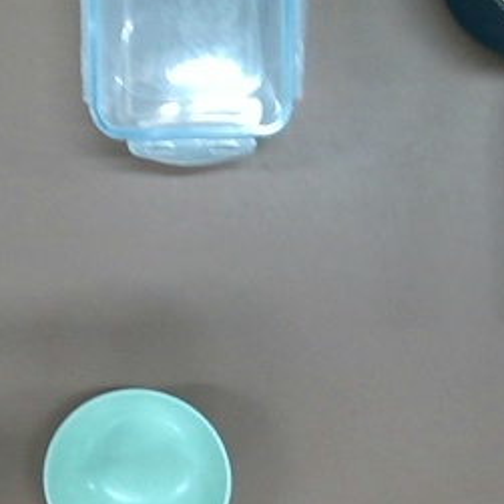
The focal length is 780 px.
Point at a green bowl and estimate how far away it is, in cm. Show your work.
Position in the image: (139, 462)
Endpoints: (45, 479), (229, 479)
Apparent span = 229 − 45 = 184 px
Physical span ≈ 13.7 cm
Distance = focal length × physical span ÷ apparent span = 780 × 13.7 ÷ 184 = 58.1 cm
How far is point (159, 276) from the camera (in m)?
0.58
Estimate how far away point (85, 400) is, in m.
0.60
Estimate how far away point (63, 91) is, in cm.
56.4
